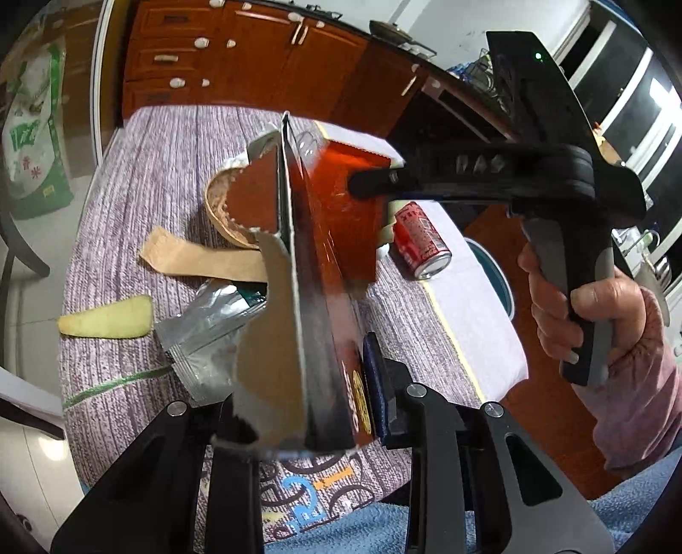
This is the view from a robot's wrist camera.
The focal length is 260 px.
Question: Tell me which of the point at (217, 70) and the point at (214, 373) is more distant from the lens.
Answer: The point at (217, 70), it's more distant.

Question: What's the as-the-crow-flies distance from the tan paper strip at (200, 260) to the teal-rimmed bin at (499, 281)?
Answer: My estimate is 0.687 meters.

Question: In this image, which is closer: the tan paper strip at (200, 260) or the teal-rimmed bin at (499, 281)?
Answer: It looks like the tan paper strip is nearer.

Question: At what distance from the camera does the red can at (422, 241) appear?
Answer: Its depth is about 0.297 meters.

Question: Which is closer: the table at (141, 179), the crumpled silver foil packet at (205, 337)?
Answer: Looks like the crumpled silver foil packet.

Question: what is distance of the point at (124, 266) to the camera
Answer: The camera is 0.173 meters from the point at (124, 266).

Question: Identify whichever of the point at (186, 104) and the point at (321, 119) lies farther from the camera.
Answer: The point at (321, 119), I'd say.

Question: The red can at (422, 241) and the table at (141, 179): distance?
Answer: My estimate is 0.341 meters.

